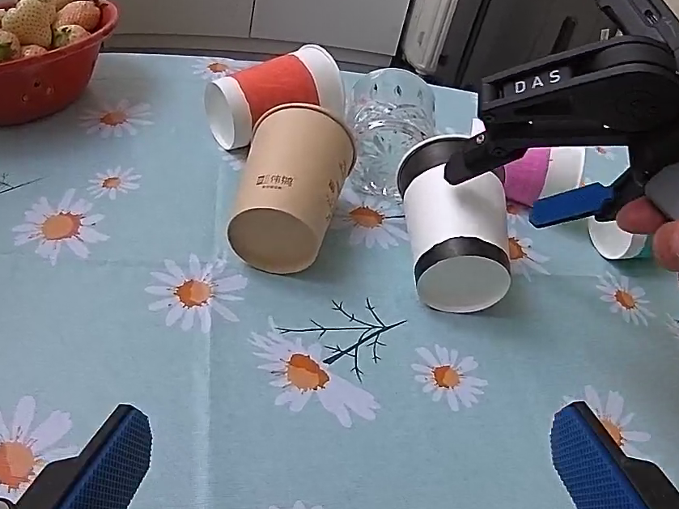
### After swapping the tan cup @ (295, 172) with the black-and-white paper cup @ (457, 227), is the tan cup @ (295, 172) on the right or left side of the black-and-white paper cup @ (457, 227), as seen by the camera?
right

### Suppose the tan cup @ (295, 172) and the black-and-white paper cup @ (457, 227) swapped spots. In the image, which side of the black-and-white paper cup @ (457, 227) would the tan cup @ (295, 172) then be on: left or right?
right

